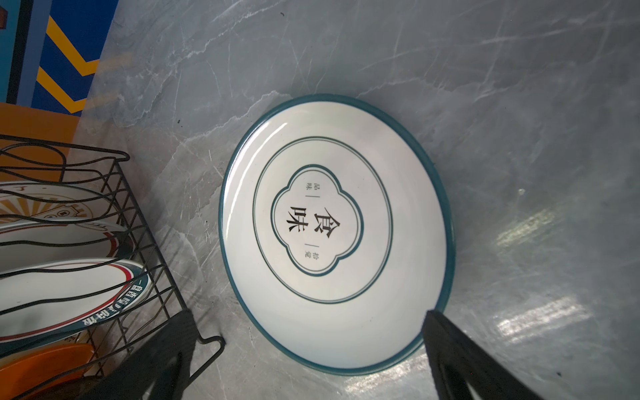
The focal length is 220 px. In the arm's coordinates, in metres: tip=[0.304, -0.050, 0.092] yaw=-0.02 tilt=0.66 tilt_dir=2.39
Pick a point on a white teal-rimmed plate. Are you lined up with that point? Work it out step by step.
White teal-rimmed plate: pixel (336, 229)
Spot straight below the gripper: (361, 266)
Error right in the image ≈ -0.019 m
Error up in the image ≈ 0.023 m
Image right, in the arm's axes = (cos(yaw), sin(yaw)) = (cos(-0.02), sin(-0.02)) = (1.000, -0.020)
Image up, in the arm's axes = (-sin(yaw), cos(yaw)) = (0.020, 1.000)
Move = error right * image right + error up * image up = -0.019 * (1.000, -0.020) + 0.023 * (0.020, 1.000) = (-0.019, 0.023) m
Target = tip + move = (0.304, -0.050) + (-0.019, 0.023) = (0.285, -0.027) m
Length of the move = sqrt((-0.019)^2 + 0.023^2) = 0.030 m
Lined up (within 0.02 m)? 0.030 >= 0.02, so no
